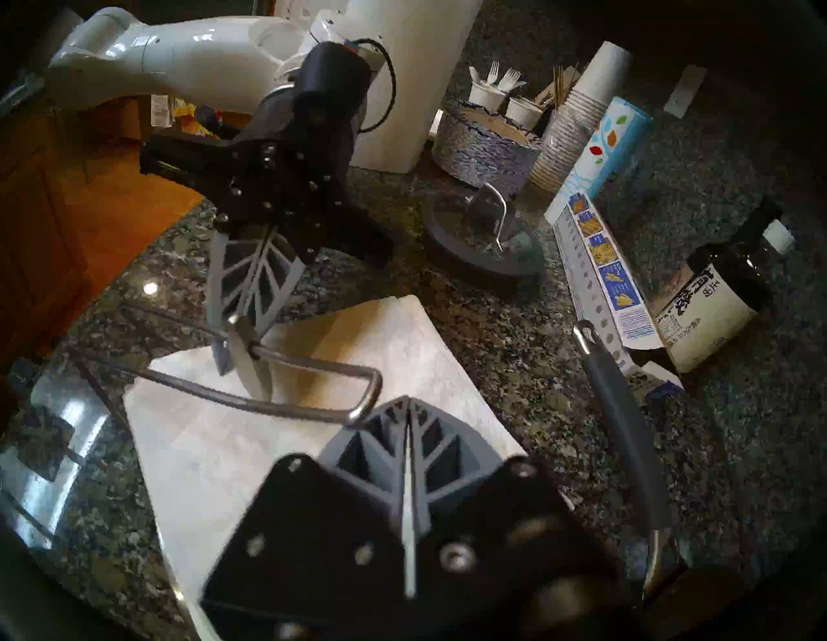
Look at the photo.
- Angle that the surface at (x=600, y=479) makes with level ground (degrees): 0
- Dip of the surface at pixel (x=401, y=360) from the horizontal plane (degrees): 14
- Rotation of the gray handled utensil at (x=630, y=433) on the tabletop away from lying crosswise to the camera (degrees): 71
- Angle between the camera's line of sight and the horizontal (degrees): 46
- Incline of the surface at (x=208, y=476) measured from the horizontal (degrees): 16
